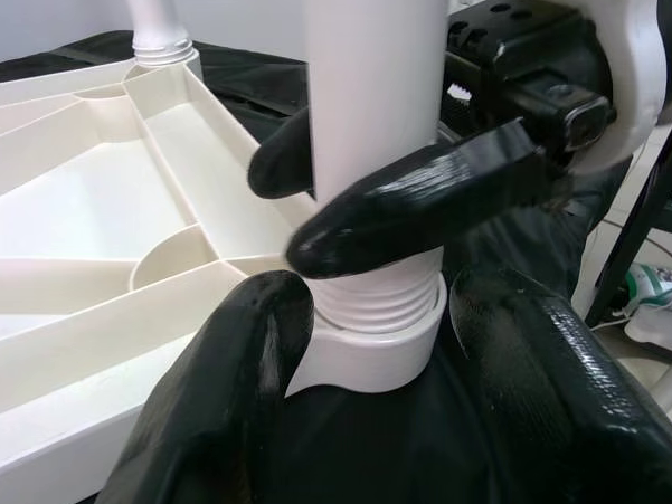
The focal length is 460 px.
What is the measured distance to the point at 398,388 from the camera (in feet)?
0.556

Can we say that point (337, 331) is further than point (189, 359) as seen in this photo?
Yes

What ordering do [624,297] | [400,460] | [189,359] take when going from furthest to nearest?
[624,297] → [400,460] → [189,359]

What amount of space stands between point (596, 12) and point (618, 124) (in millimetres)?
30

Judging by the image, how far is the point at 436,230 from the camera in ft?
0.340

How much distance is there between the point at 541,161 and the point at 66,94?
31.8 centimetres

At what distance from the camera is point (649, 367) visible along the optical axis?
871 millimetres

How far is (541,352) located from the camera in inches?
2.57

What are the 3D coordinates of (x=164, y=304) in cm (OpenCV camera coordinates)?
(-5.5, 1.7, 14.6)

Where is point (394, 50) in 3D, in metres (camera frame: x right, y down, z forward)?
(0.014, -0.048, 0.106)

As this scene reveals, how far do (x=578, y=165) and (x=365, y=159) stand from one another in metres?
0.065

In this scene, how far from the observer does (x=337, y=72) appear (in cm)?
11.0

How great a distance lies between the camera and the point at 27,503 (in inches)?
4.74

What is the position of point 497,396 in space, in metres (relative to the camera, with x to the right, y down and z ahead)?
(0.027, 0.024, 0.075)

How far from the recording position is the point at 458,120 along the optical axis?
0.149m

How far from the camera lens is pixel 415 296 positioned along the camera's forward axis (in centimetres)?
14.7

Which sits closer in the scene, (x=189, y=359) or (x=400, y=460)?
(x=189, y=359)

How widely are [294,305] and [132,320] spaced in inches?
2.99

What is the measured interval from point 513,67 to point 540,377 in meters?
0.083

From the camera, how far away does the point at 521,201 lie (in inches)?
4.32

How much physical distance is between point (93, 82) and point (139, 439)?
34.0 cm

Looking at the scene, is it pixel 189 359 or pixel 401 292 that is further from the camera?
pixel 401 292

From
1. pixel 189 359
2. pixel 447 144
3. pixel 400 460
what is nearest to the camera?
pixel 189 359
